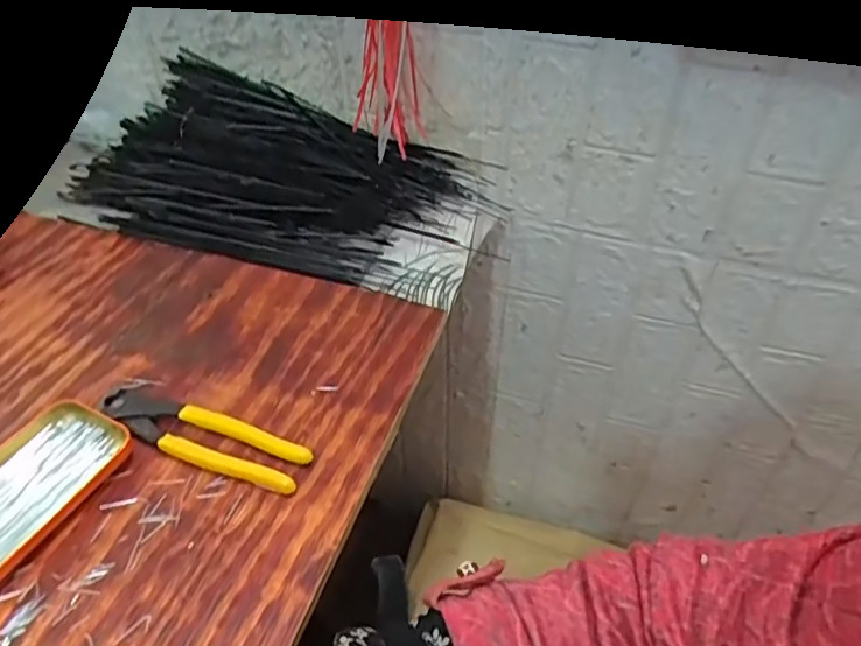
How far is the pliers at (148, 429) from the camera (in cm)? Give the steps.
Edges: (111, 392), (308, 465)
Actual span across the view ≈ 15.2 cm
Span in the image = √((308 − 111)² + (465 − 392)²) = 210 px
Focal length ≈ 680 px
Distance = focal length × actual span ÷ span in the image = 680 × 15.2 ÷ 210 = 49.2 cm
